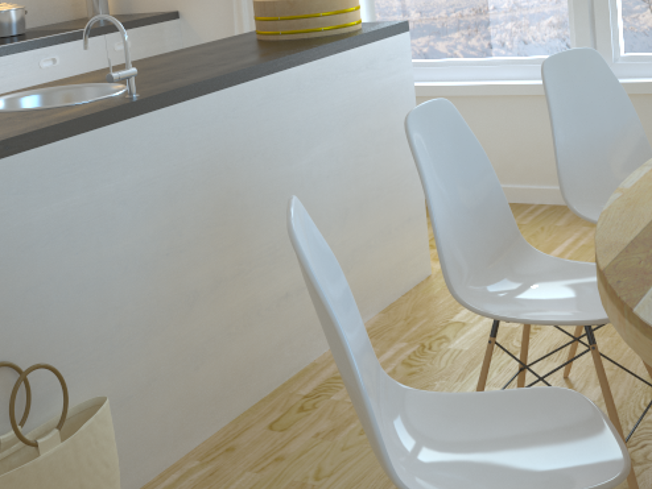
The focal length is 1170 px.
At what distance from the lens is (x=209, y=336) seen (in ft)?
10.5

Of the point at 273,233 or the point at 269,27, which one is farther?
the point at 269,27

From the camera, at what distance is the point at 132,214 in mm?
2890

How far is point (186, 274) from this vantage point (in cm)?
310

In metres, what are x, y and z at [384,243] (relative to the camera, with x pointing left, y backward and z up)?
(-0.20, -4.09, 0.01)

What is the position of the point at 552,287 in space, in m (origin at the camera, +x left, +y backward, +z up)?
(-0.52, -2.78, -0.10)

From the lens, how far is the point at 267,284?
3.45 meters

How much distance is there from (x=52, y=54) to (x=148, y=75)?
6.42 feet

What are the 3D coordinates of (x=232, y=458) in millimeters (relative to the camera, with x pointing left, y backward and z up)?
(243, -3109, -545)

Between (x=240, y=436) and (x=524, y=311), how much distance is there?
966mm

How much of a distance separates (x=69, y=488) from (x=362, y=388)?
1.02 m

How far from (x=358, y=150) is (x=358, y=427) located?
1.03 metres

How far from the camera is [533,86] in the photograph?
5045 millimetres

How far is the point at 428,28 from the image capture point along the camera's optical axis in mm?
5357

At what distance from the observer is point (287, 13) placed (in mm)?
3907

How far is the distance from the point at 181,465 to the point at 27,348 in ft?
2.16

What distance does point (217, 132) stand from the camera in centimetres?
318

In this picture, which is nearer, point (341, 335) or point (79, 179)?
point (341, 335)

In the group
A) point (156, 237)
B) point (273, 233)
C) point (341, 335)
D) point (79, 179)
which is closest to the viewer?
point (341, 335)

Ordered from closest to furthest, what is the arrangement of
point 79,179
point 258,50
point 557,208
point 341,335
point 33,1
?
1. point 341,335
2. point 79,179
3. point 258,50
4. point 557,208
5. point 33,1

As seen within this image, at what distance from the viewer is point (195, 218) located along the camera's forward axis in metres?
3.12

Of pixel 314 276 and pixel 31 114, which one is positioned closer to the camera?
pixel 314 276

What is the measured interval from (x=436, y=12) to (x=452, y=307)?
5.87ft
